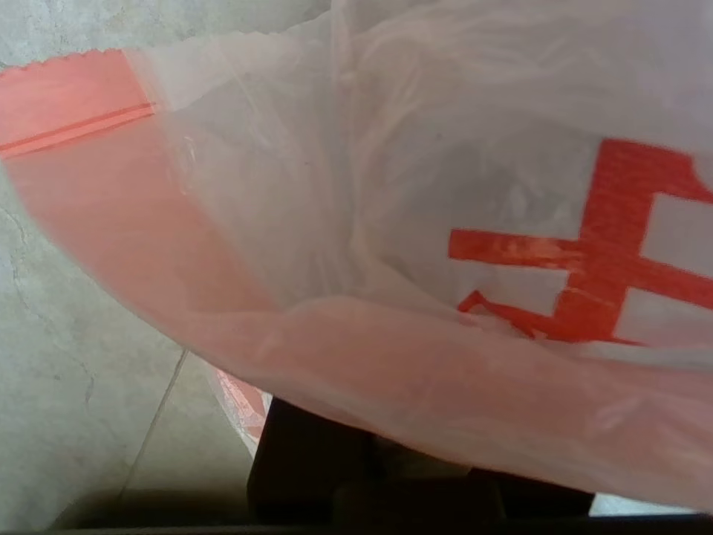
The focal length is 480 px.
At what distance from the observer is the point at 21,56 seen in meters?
0.297

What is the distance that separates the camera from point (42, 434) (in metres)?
0.495

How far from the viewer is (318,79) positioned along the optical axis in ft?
0.862

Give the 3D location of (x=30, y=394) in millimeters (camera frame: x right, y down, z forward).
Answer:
(-321, 125, 462)

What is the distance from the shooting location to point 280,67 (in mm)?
270

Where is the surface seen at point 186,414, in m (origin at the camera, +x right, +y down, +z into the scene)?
(-0.172, 0.147, 0.478)

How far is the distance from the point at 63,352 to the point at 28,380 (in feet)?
0.202

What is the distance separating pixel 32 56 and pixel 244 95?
0.146m

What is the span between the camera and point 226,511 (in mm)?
551

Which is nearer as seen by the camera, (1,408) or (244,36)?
(244,36)

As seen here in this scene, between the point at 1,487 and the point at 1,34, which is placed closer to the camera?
the point at 1,34

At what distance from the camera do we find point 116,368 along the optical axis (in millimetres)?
441

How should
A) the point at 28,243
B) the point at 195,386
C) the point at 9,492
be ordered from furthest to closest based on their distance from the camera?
the point at 9,492, the point at 195,386, the point at 28,243

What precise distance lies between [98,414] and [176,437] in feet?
0.265

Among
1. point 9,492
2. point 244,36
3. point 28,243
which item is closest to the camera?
point 244,36

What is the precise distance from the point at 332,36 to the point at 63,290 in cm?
29.6

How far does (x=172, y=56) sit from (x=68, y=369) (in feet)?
1.040

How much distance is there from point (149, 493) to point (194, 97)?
1.496ft

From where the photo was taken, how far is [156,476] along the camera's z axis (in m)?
0.524

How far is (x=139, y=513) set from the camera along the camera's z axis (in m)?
0.554

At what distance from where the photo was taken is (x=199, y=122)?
0.283 meters

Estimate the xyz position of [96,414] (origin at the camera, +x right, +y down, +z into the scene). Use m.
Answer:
(-0.264, 0.149, 0.480)

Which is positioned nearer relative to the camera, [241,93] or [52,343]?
[241,93]
